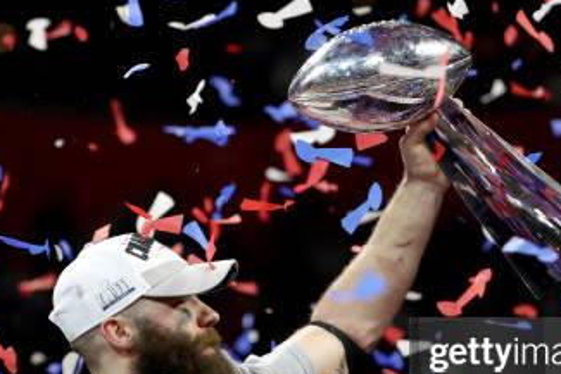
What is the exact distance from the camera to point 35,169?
26.5ft

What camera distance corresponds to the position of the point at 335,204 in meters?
8.00

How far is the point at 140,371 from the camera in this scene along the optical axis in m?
4.38

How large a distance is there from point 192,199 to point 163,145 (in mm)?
184

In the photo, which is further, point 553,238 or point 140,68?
point 140,68

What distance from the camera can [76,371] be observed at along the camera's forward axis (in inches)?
293

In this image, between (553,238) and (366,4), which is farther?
(366,4)

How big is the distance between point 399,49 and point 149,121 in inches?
149

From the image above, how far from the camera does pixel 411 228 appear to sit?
4860mm

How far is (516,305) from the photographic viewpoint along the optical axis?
7.60m

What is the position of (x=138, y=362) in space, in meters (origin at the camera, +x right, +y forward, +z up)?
(-0.22, 4.40, -0.28)

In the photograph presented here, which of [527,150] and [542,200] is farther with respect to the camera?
[527,150]

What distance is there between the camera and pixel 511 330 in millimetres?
7299

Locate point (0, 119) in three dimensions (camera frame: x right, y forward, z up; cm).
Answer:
(-82, 814, 20)

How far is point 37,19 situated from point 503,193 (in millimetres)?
3938

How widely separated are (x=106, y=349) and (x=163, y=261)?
0.19 m

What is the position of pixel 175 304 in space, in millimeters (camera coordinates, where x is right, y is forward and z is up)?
(-173, 4558, -193)

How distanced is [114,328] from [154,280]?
11 cm

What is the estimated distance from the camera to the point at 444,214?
782cm

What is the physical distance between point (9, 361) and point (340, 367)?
9.63 ft

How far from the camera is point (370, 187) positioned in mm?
7972
